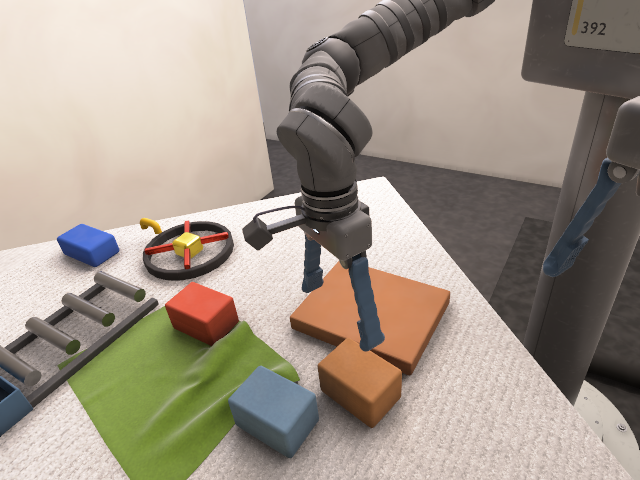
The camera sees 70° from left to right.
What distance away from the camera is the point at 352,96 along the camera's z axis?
9.266 feet

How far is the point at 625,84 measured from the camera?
0.671 metres

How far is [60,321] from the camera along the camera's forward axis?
850mm

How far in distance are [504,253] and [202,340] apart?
164.3cm

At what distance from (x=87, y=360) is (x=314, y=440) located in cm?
41.2

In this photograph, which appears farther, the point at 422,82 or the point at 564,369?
the point at 422,82

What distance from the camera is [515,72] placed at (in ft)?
7.450

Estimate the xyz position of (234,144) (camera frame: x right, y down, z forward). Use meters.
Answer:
(-0.440, -0.491, 2.332)

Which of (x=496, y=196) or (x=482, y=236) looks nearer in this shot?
(x=482, y=236)

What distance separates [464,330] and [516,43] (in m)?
1.961

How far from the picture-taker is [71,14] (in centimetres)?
150.4

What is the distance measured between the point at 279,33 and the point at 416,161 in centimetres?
118.1

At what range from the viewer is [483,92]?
2.402 metres

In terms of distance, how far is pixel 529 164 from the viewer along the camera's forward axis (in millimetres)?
2477

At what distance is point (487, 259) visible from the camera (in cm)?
201.8

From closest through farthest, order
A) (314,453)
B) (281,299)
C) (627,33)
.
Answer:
(314,453) < (627,33) < (281,299)

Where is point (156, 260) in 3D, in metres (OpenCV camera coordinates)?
(-0.355, 0.045, 0.984)

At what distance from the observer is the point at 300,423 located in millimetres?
583

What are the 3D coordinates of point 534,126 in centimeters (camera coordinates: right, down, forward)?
(111.6, -59.1, 235.9)

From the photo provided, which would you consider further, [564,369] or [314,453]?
[564,369]

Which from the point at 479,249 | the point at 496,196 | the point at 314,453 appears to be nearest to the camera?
the point at 314,453

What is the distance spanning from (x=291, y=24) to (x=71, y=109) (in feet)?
5.363

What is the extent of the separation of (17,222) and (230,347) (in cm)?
118.4
